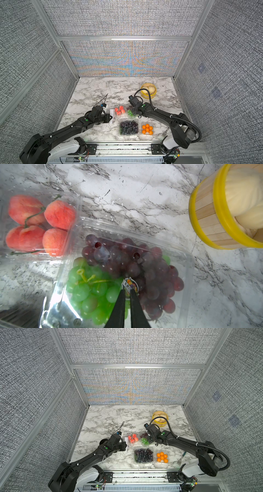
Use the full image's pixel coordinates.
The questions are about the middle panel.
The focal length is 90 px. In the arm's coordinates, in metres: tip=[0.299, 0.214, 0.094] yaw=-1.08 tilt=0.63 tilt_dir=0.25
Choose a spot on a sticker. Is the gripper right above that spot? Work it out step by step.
Sticker: pixel (130, 284)
Going straight down, the gripper lands at: (127, 292)
Gap right in the image ≈ 0.003 m
Gap up in the image ≈ 0.008 m
Image right, in the arm's axes = (cos(yaw), sin(yaw)) = (cos(-1.08), sin(-1.08)) = (0.471, -0.882)
Image up, in the arm's axes = (-sin(yaw), cos(yaw)) = (0.882, 0.471)
Move = gap right × image right + gap up × image up = 0.003 × (0.471, -0.882) + 0.008 × (0.882, 0.471) = (0.008, 0.001) m
Target = tip + move = (0.299, 0.214) + (0.008, 0.001) = (0.307, 0.215) m
Distance to move = √(0.008² + 0.001²) = 0.008 m
Lined up (within 0.02 m)? 0.008 < 0.02, so yes
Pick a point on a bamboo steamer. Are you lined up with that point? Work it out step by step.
Bamboo steamer: pixel (206, 221)
Going straight down, the gripper lands at: (127, 292)
Gap right in the image ≈ 0.165 m
Gap up in the image ≈ 0.106 m
Image right, in the arm's axes = (cos(yaw), sin(yaw)) = (cos(-1.08), sin(-1.08)) = (0.471, -0.882)
Image up, in the arm's axes = (-sin(yaw), cos(yaw)) = (0.882, 0.471)
Move = gap right × image right + gap up × image up = 0.165 × (0.471, -0.882) + 0.106 × (0.882, 0.471) = (0.171, -0.096) m
Target = tip + move = (0.299, 0.214) + (0.171, -0.096) = (0.470, 0.118) m
Distance to move = √(0.171² + (-0.096)²) = 0.196 m
Lined up (within 0.02 m)? 0.196 ≥ 0.02, so no
